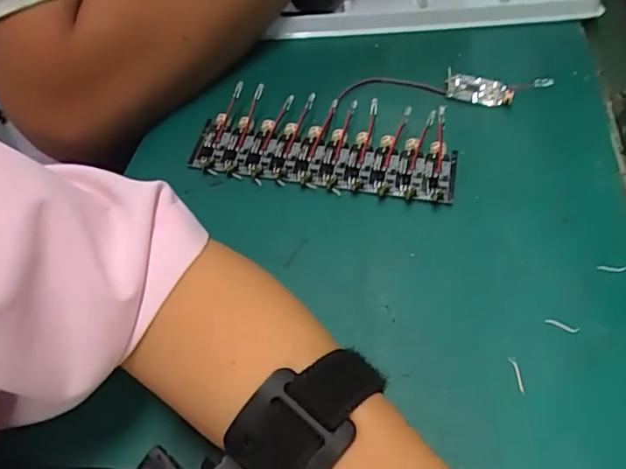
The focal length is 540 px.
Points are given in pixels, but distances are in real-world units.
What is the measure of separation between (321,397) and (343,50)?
0.349 metres

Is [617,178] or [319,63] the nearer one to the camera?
[617,178]

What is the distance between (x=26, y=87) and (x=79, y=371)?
0.679ft

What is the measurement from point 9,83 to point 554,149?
1.113 ft

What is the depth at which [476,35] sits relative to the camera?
1.466 feet

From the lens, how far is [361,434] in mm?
173

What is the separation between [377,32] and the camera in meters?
0.435

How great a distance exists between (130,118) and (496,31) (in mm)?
306

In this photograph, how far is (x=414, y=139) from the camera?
0.337 metres

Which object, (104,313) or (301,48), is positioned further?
(301,48)

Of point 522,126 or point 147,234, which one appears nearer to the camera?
point 147,234

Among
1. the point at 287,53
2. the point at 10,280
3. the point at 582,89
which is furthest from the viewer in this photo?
the point at 287,53

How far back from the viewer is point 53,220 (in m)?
0.183

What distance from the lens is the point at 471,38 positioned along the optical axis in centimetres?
44.6

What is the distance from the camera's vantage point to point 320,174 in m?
0.330

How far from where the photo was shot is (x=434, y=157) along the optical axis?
334 mm

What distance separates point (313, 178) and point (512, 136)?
0.135 m

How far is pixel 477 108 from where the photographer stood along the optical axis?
0.369 m

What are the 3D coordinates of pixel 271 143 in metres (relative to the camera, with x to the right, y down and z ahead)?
(-0.026, -0.058, 0.344)

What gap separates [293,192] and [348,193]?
0.107 ft

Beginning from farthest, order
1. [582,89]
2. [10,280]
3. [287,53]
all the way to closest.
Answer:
[287,53]
[582,89]
[10,280]

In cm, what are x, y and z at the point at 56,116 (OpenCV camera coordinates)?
(-15.9, -7.3, 33.5)

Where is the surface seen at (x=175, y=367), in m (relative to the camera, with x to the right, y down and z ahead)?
(-0.050, 0.048, 0.196)
